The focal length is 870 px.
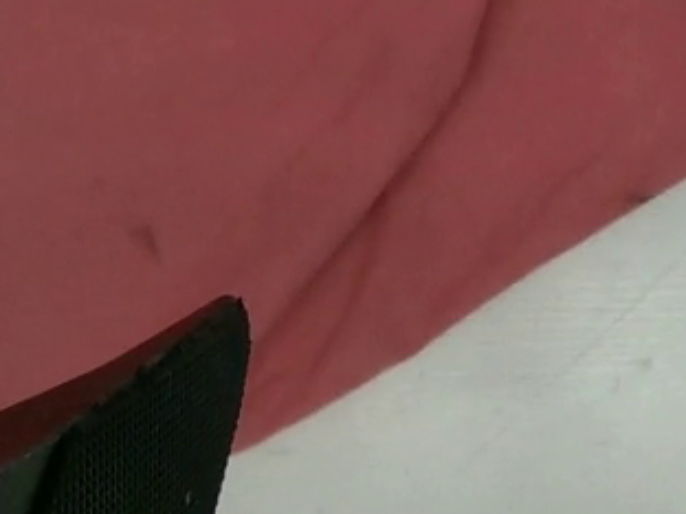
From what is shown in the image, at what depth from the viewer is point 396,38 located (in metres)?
0.317

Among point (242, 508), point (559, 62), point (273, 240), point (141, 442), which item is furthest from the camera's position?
point (242, 508)

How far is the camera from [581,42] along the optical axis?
30.8 cm

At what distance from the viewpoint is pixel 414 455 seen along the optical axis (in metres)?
0.357

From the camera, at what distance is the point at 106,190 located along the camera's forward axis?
1.137 feet

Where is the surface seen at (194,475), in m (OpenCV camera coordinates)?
(-0.020, 0.031, 0.130)

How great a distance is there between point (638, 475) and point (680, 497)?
20 millimetres

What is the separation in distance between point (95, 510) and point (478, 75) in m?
0.248

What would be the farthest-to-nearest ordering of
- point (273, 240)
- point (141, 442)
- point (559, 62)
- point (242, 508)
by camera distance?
1. point (242, 508)
2. point (273, 240)
3. point (559, 62)
4. point (141, 442)

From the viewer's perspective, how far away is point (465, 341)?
1.127ft

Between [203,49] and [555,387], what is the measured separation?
18.9 cm

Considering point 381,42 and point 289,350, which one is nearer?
point 381,42

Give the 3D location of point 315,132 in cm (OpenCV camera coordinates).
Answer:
(-1.0, -4.7, 33.0)

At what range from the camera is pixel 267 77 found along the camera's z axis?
328 millimetres

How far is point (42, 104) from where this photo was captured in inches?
13.47

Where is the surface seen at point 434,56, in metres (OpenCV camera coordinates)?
(0.033, -0.074, 0.313)

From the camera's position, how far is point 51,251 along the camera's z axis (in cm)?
35.5

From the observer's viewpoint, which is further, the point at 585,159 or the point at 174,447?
the point at 585,159

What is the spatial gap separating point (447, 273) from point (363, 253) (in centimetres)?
3.3

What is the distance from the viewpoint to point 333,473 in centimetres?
36.4

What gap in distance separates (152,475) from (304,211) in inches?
8.83

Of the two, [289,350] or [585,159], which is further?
[289,350]

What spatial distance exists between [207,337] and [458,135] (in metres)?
0.206
